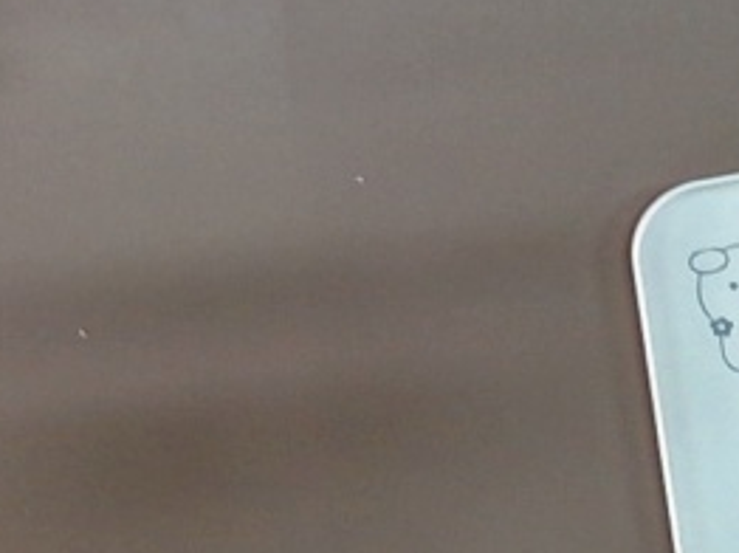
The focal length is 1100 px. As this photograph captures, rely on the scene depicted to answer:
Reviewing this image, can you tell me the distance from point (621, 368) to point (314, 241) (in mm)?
161

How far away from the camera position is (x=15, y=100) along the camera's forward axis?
0.498 m

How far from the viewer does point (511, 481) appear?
0.564 meters

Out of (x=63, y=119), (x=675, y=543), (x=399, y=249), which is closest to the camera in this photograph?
(x=63, y=119)

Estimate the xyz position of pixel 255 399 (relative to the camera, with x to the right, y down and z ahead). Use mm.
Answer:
(-57, 60, 540)

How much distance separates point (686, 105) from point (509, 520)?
0.217 m

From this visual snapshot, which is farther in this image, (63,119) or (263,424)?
(263,424)

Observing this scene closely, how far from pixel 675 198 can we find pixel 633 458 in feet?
0.419

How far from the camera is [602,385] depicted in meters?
0.561

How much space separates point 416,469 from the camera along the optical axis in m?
0.557

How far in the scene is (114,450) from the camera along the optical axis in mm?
535

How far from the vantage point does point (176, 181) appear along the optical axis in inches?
20.30

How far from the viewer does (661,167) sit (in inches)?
21.50

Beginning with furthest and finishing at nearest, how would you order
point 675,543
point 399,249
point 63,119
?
point 675,543 → point 399,249 → point 63,119

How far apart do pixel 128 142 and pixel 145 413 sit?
0.133 m

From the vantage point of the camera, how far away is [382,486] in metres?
0.557

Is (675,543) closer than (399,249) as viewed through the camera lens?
No

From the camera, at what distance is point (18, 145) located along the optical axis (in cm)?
50.2

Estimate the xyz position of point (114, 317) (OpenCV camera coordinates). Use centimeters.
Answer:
(-12.4, 2.0, 52.3)

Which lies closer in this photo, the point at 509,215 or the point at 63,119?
the point at 63,119

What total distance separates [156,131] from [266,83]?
2.24 inches

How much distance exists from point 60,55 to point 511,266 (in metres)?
0.238

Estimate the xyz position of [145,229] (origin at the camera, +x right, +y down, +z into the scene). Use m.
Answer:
(-0.108, -0.022, 0.518)
